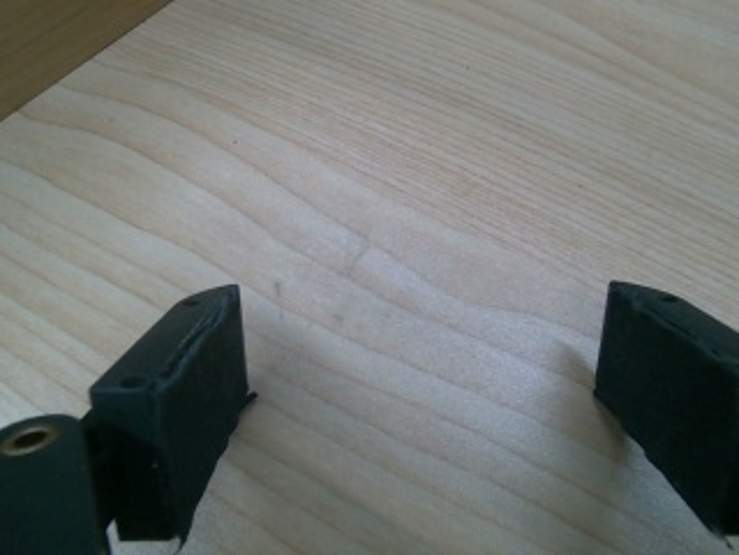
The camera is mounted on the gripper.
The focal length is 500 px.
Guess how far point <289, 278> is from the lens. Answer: 11.7cm.
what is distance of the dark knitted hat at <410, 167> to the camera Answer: No dark knitted hat in view.
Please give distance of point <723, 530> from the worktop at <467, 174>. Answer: 9.2cm.
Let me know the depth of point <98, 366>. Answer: 10.6cm.
